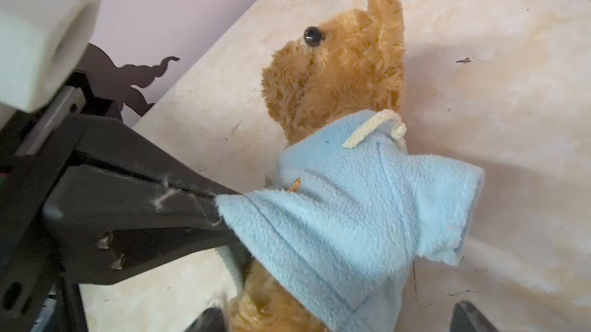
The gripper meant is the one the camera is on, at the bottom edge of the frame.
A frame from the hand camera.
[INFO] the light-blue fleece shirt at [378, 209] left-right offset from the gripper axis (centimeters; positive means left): -2.0
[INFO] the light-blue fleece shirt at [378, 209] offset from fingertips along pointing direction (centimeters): 4.8
